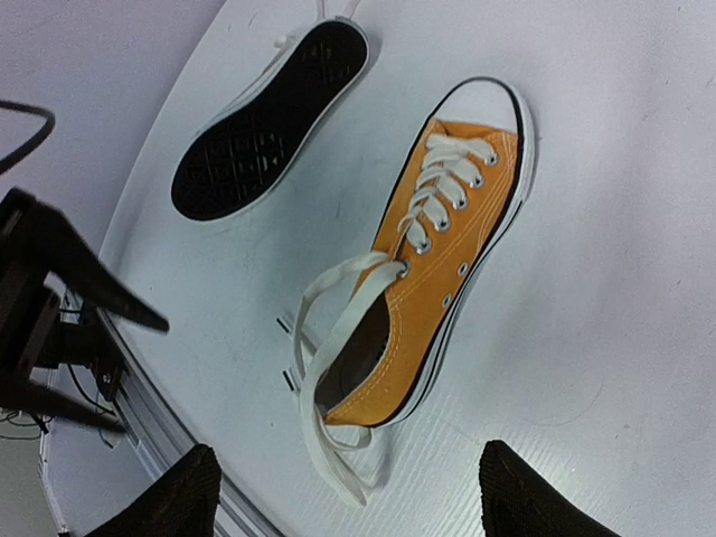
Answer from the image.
What depth would a depth sensor at the camera report for the spot at pixel <411, 60> (cm)? -> 31.1
Checking: how far is the spot at pixel <512, 412> from my camera right now (cm)? -> 21.1
In this picture, how far from the camera is the spot at pixel <216, 426> (cm)? -> 34.2
Which object, the spot at pixel <278, 479> or the spot at pixel <398, 359>, has more distance to the camera? -> spot at pixel <278, 479>
Distance of the spot at pixel <326, 66> from the lens (cm)? -> 31.4
How much is the distance from the spot at pixel <278, 479> to the spot at pixel <216, 426> (cm)? -> 8.9
